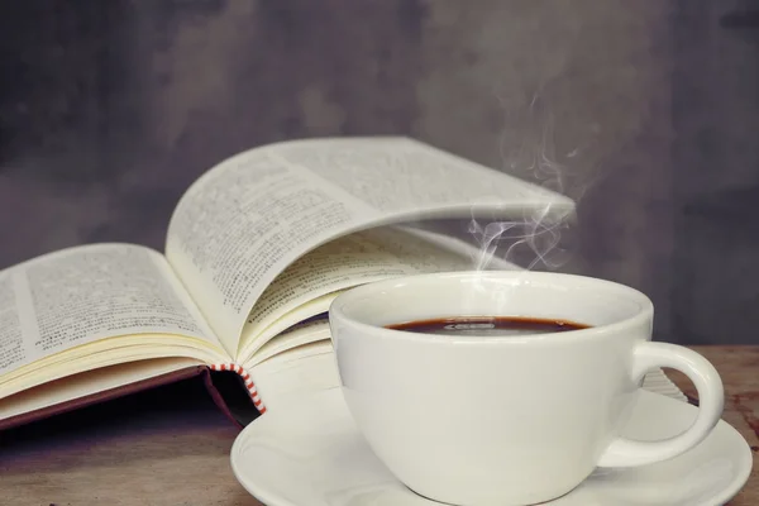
the depth at the black coffee?
47.3 centimeters.
Does the coffee cup handle have a width larger than 6 centimeters? Write 1 for yes and 0 for no.
0
Work out how far the cup rim at (x=492, y=339) is from the camera's viewpoint.
41.9 centimeters.
What is the true length of the cup rim at (x=492, y=339), not its size in pixels?
9.6 centimeters.
Of the book spine and the coffee cup handle, which is a longer way from the camera?
The book spine.
